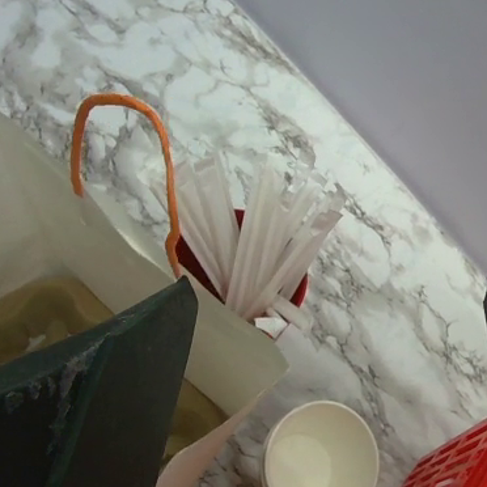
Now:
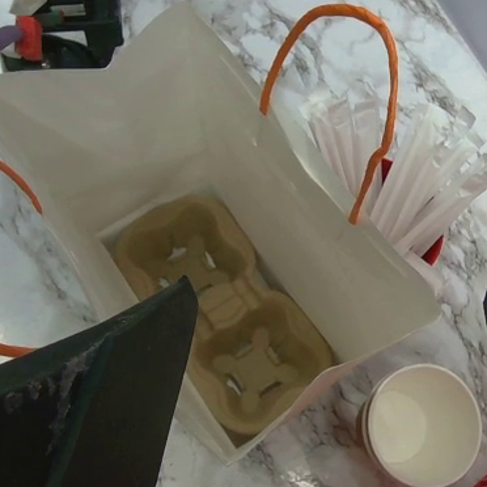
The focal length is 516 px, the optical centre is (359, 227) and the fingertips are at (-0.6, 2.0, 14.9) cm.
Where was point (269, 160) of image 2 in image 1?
[101, 237]
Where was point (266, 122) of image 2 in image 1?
[85, 203]
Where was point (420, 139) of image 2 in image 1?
[266, 186]
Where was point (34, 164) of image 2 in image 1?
out of view
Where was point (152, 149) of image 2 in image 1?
out of view
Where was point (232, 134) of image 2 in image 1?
[60, 214]
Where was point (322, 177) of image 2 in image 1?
[149, 249]
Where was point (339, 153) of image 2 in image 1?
[189, 212]
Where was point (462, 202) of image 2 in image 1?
[316, 240]
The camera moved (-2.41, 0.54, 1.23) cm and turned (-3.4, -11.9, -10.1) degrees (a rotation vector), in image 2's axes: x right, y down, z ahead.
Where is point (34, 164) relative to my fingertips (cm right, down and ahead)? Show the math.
Same point in image 1: out of view, so can't triangulate
Estimated depth ≈ 26.3 cm
Right of the camera ≈ -16.8 cm
Down from the camera ≈ -3.3 cm
From the fingertips = (right, down, depth) - fingertips = (-16.8, -3.3, 26.3) - (-0.6, 2.0, 14.9) = (-16.2, -5.3, 11.4) cm
Between the fingers? no
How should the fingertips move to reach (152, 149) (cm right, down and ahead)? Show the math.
Same point in image 1: out of view, so can't triangulate
Estimated depth ≈ 35.0 cm
Right of the camera = (x - centre x) × depth / focal length = (152 - 359) × 35.0 / 516 = -14.0 cm
Down from the camera = (y - centre y) × depth / focal length = (149 - 227) × 35.0 / 516 = -5.3 cm
From the fingertips = (right, down, depth) - fingertips = (-14.0, -5.3, 35.0) - (-0.6, 2.0, 14.9) = (-13.4, -7.3, 20.1) cm
Between the fingers? no
